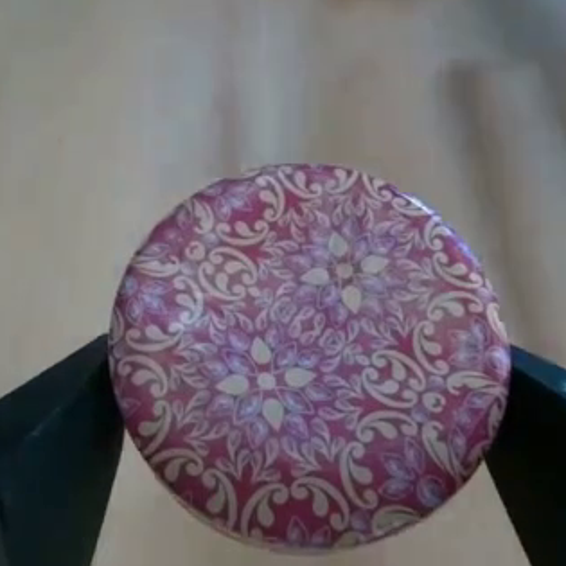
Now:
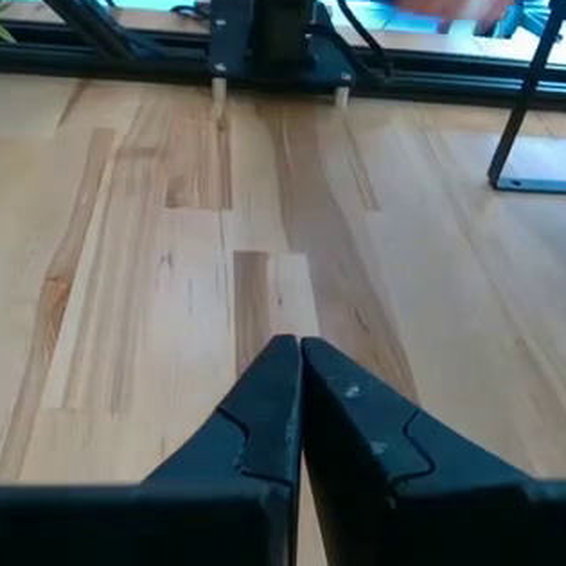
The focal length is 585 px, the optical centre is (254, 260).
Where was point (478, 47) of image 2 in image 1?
out of view
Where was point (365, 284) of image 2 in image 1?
out of view
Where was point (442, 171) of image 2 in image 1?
out of view
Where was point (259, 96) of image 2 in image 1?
out of view
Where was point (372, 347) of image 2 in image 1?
out of view
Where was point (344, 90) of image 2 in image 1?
out of view
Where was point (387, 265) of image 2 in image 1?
out of view
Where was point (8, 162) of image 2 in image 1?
out of view
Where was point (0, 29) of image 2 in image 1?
out of view
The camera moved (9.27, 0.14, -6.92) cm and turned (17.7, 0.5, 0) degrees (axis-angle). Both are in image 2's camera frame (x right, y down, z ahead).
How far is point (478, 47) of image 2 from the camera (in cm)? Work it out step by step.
Match in image 1: out of view, so can't triangulate
Depth: about 61.1 cm
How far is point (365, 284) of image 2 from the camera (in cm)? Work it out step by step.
Match in image 1: out of view, so can't triangulate
Depth: about 33.7 cm
